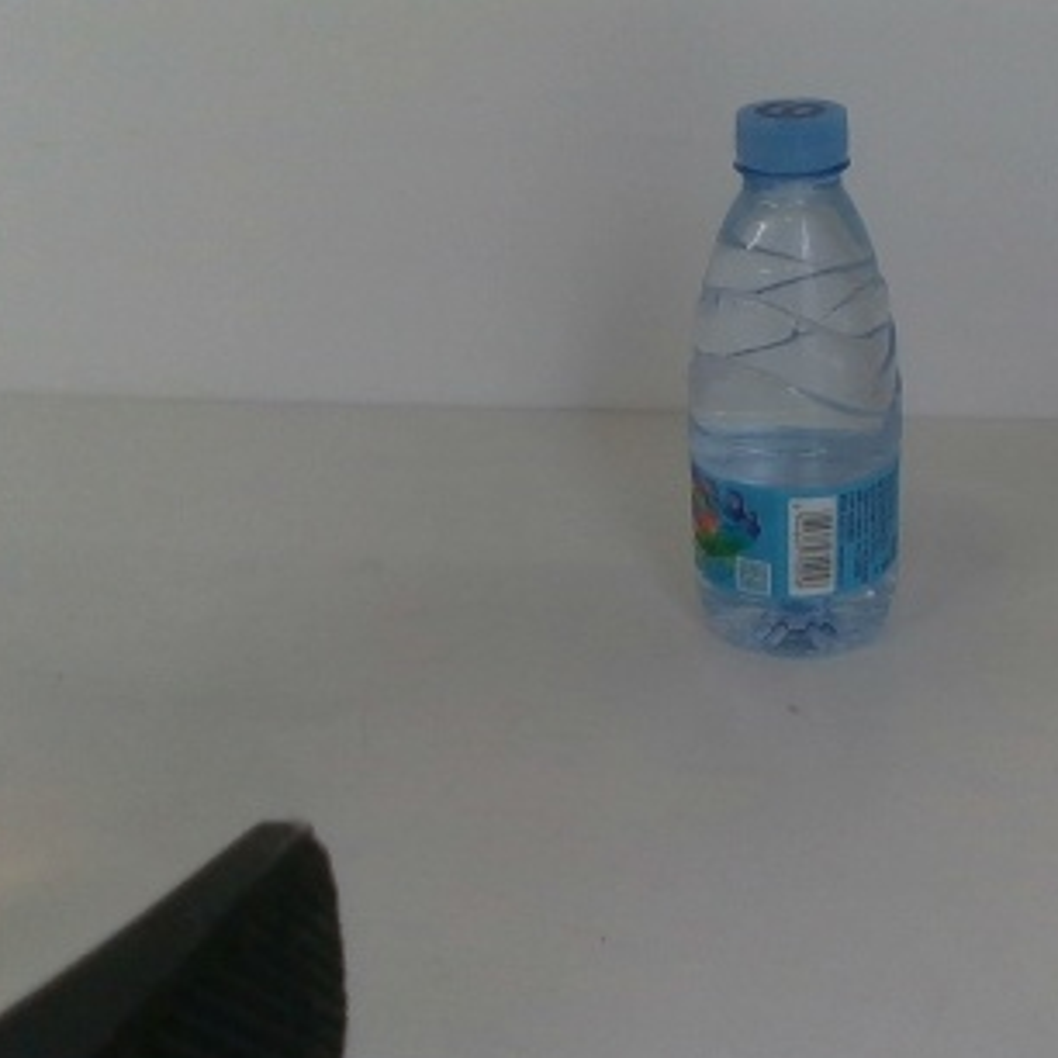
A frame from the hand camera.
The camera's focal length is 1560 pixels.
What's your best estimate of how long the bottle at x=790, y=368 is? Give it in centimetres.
16.8

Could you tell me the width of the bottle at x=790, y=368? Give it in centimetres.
6.2

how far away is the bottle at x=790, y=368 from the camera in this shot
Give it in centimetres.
45.2

